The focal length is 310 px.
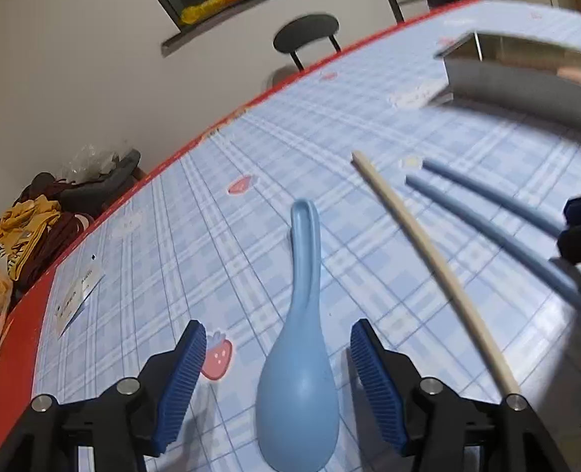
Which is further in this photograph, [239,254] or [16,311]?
[16,311]

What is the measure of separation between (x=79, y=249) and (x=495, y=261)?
48.5cm

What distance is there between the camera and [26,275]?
461 mm

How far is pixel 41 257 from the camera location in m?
0.491

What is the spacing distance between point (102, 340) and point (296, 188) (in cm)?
20.1

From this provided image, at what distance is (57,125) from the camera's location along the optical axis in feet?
2.731

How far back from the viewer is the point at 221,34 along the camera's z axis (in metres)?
0.952

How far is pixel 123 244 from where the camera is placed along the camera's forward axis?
310mm

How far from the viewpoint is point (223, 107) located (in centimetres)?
109.9

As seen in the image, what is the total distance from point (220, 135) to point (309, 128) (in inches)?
6.12

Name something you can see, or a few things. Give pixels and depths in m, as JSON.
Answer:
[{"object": "blue spoon", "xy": [298, 379], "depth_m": 0.110}, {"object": "cream chopstick", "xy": [433, 260], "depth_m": 0.138}]

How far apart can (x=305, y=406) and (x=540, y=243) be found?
0.132m

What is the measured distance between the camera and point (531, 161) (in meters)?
0.147

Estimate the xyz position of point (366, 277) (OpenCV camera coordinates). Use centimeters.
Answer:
(3.8, 2.0, 15.2)

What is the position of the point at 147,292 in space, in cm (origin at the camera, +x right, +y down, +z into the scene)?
(-11.5, 4.5, 22.6)

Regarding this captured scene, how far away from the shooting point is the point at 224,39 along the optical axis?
96.5 cm

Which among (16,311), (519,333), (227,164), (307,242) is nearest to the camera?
(519,333)

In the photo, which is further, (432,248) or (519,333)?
(432,248)
